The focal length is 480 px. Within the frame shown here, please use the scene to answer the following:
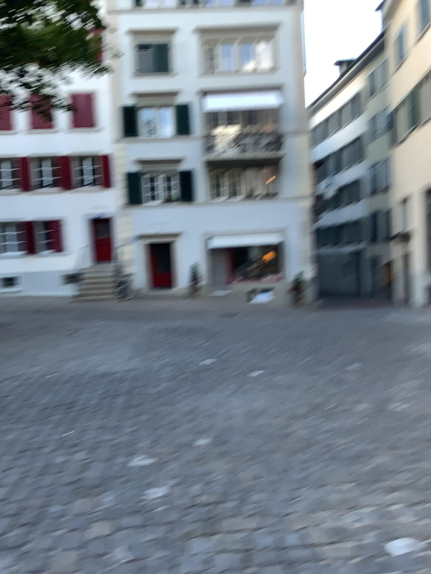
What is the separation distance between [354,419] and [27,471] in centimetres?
248

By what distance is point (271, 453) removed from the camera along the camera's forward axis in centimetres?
323

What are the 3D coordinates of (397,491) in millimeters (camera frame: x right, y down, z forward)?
(1024, 1180, 2664)

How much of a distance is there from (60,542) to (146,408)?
1930mm

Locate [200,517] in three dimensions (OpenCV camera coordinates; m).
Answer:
(-0.07, 1.20, 2.41)

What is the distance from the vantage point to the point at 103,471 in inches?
117

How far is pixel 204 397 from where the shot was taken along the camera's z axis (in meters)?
4.52

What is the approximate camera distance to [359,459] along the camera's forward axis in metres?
3.08

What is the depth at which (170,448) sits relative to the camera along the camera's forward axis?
331cm

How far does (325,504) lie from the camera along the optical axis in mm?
2529

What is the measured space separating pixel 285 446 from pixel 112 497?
4.17 feet

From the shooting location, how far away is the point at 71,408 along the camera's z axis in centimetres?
422

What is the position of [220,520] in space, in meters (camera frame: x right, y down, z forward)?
(0.03, 1.20, 2.39)

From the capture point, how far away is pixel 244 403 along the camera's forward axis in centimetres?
434

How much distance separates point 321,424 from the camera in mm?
3795
